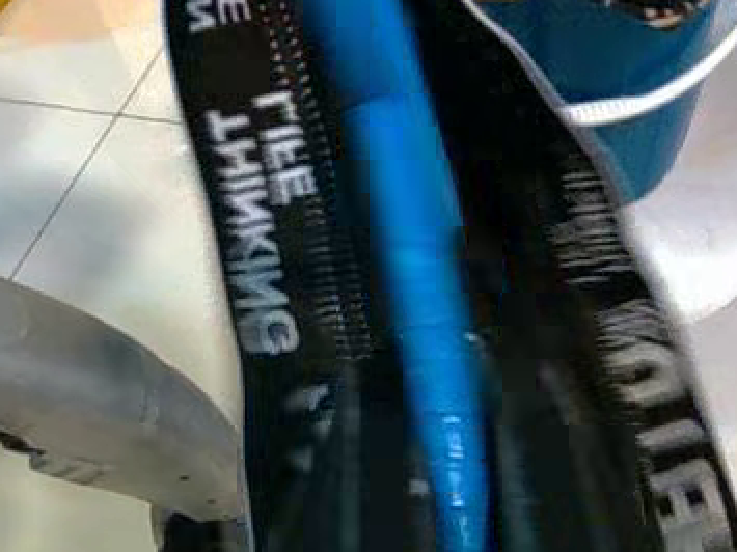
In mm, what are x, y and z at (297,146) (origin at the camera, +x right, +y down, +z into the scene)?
(-12, -22, 140)

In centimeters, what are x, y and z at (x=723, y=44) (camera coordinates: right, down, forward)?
(25.3, -16.5, 58.5)

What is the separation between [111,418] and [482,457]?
0.48 metres

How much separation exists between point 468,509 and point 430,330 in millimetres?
23

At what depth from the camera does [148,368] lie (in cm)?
55.2

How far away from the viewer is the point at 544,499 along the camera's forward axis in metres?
0.07

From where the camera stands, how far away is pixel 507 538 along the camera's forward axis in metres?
0.07

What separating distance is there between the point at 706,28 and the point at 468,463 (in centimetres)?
57.7

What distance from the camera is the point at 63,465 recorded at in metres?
0.53

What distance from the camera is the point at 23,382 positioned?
0.45 m

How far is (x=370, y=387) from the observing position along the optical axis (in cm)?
8.2

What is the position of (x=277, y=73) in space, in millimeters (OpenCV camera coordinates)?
(-16, -35, 141)

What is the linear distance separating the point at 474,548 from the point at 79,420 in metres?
0.47

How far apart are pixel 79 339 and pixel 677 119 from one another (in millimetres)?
469

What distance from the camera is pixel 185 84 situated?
0.15 m

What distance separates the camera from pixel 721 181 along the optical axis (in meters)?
0.70

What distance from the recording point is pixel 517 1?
518mm
